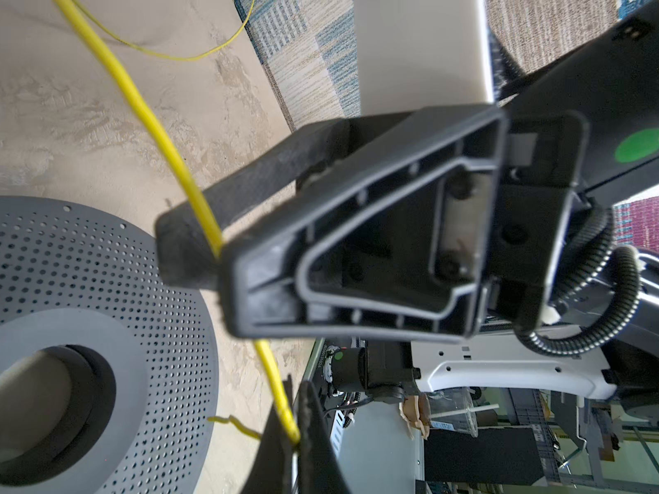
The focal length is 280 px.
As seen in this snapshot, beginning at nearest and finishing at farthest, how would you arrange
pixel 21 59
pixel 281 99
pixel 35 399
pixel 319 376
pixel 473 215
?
1. pixel 473 215
2. pixel 35 399
3. pixel 21 59
4. pixel 319 376
5. pixel 281 99

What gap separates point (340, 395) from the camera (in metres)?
0.47

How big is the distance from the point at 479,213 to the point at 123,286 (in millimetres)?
188

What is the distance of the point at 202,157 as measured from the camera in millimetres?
327

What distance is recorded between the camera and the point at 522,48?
46.5 centimetres

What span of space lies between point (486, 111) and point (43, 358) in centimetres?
26.4

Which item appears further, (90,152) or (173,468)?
(90,152)

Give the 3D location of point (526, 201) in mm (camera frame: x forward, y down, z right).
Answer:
(94, -13, 61)

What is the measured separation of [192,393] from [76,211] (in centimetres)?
13.2

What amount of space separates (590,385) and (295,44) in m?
0.65

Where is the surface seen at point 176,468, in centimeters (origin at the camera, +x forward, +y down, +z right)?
(16.7, 12.9, -9.6)

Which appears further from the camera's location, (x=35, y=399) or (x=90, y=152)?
(x=90, y=152)

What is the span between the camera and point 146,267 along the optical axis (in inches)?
6.83

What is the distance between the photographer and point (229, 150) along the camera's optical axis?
0.38 metres

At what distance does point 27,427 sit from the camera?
0.15m

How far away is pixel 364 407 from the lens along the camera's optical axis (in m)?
0.57

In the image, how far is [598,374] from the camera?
13.22 inches

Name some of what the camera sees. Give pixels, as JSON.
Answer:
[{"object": "thin yellow cable", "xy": [158, 132]}]
